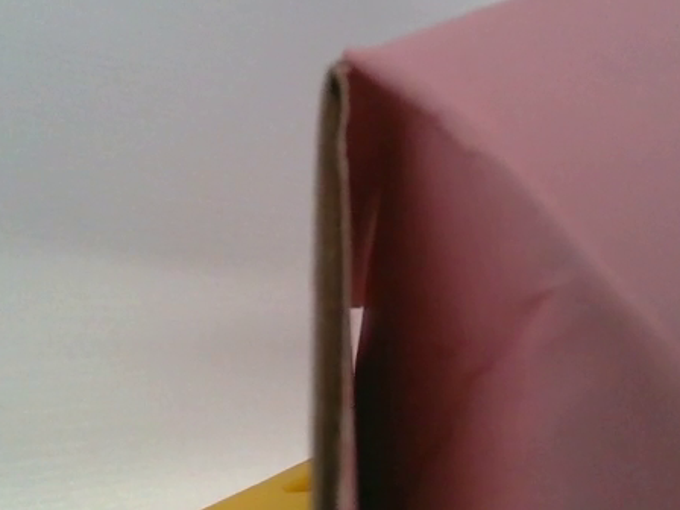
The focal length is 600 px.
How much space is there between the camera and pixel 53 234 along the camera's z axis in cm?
22.3

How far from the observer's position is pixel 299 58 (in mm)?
288

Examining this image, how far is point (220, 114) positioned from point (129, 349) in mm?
107

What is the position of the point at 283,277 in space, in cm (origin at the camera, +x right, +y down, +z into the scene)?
(-2.4, 1.0, 26.1)

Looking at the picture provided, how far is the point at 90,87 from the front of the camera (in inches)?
9.44

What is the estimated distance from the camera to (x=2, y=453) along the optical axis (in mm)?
202

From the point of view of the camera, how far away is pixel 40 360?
0.696ft

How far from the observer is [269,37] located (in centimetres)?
28.2

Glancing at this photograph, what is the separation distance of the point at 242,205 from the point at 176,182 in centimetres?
2.8

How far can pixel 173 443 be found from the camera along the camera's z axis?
0.226 metres

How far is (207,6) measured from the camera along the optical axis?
0.270m

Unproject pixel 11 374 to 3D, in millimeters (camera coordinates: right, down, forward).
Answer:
(-112, 41, 208)

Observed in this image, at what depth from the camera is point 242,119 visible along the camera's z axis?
0.877 ft

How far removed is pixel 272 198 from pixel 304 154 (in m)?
0.028

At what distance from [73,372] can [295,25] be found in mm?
185

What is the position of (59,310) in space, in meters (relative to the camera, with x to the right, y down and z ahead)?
(-0.100, 0.020, 0.219)

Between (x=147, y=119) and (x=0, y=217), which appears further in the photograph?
(x=147, y=119)

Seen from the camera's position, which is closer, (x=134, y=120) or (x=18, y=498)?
(x=18, y=498)

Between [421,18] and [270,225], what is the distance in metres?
0.155
